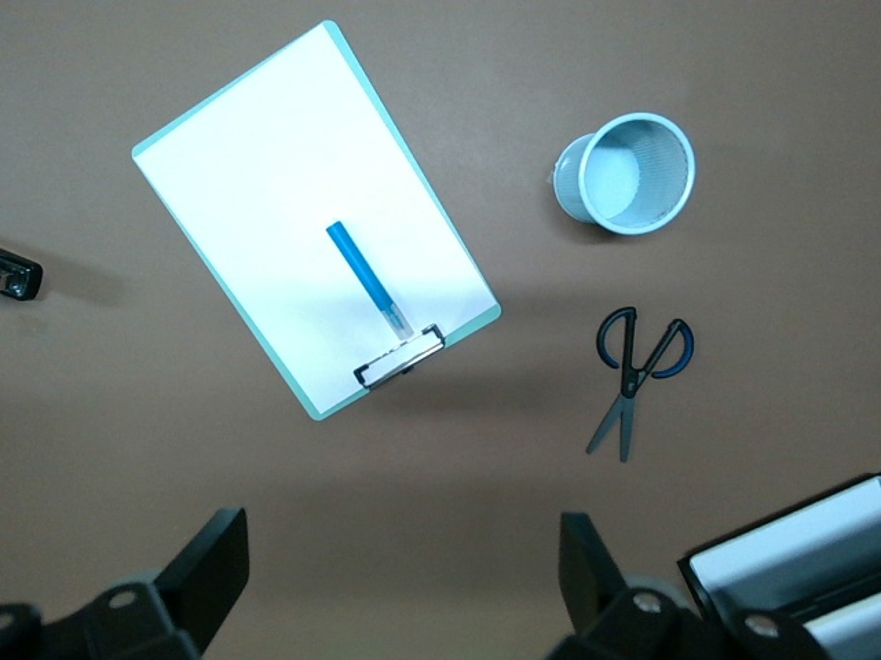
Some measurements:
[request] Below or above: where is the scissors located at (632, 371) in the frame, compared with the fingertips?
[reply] Above.
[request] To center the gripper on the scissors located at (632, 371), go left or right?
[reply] Right.
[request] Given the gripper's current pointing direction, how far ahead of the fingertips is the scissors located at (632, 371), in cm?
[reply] 37.0 cm.
